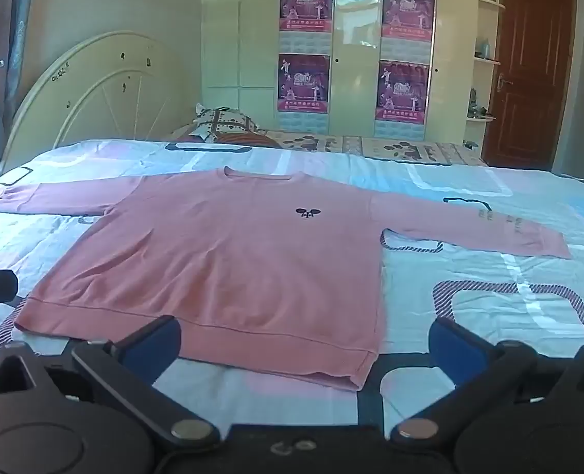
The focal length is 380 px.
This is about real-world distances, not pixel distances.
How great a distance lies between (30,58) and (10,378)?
151.5 cm

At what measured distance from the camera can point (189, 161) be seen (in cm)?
94.0

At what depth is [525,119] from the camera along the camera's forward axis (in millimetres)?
3028

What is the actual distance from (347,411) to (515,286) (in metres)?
0.34

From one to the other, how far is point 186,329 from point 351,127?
2.65m

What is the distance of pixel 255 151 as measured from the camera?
1016 millimetres

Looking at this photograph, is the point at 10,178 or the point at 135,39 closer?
the point at 10,178

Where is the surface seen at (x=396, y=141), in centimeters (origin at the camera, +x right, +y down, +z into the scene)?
(65.7, -60.7, 231.6)

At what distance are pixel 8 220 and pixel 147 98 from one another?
1.48 metres

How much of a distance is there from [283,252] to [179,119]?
2118mm

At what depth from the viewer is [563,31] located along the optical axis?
8.308ft

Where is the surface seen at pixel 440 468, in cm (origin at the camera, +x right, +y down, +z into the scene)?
(2.2, 3.5, 4.7)

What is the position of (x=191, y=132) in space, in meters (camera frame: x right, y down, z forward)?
(-0.553, -0.571, 2.005)

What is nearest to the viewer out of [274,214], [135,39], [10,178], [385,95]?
[274,214]

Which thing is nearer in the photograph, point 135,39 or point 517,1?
point 135,39

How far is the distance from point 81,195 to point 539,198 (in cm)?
104.1

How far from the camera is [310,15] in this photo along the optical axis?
2.46 meters

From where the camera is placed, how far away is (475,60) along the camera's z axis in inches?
104.51

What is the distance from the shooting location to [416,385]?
0.35 metres

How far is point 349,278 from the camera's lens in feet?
1.70

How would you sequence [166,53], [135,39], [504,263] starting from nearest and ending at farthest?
1. [504,263]
2. [135,39]
3. [166,53]

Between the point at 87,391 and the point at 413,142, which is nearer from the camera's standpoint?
the point at 87,391

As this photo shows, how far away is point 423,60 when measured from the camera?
8.290ft
